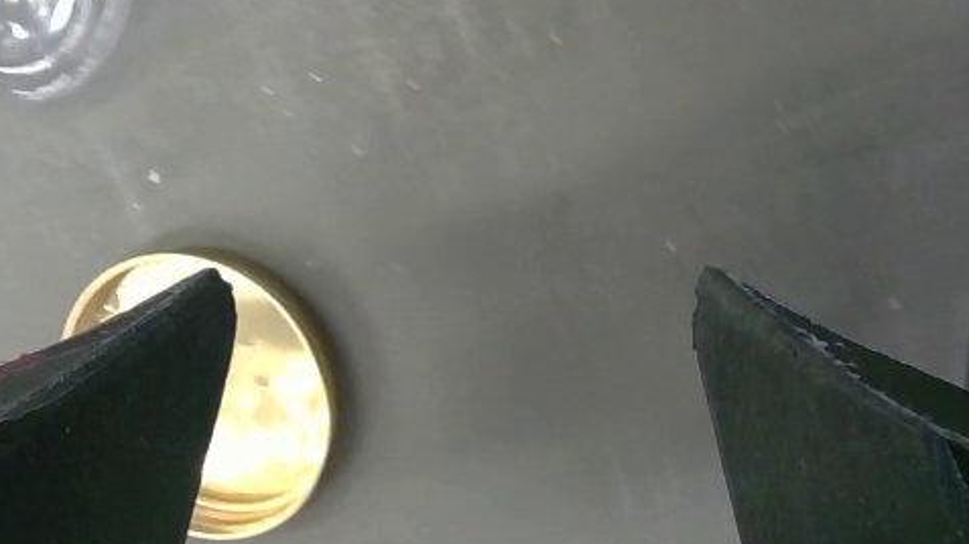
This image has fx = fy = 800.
Operator: teleop check: sideways distance from claw to the gold lid? Round it. Reply in plain English.
Robot: The lateral offset of the gold lid from the gripper fingertips is 2 inches left.
Operator: What distance separates the gold lid from the camera? Round it. Reply in plain English.
Robot: Relative to the camera, the gold lid sits at a depth of 9 inches.
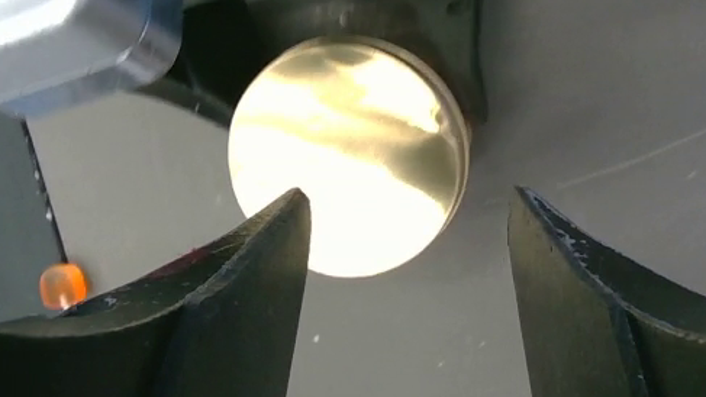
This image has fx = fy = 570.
Operator: What distance separates the round gold lid from the camera? Round it. Reply in plain English.
Robot: Relative to the camera, the round gold lid sits at a depth of 7 inches.
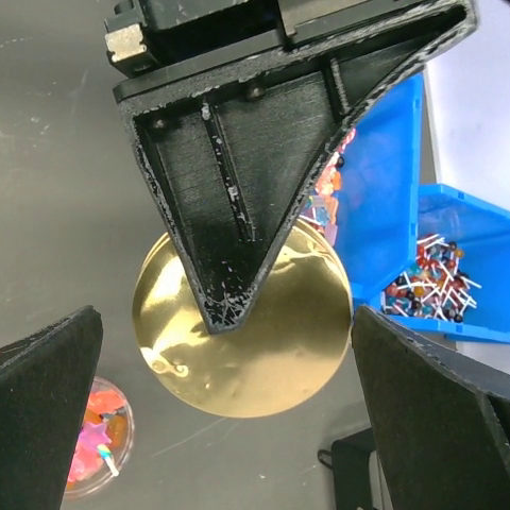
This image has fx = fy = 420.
Operator: What distance separates the gold lid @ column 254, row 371 from the camera? Round it. Reply in plain English.
Robot: Relative to the camera, the gold lid sits at a depth of 6 inches.
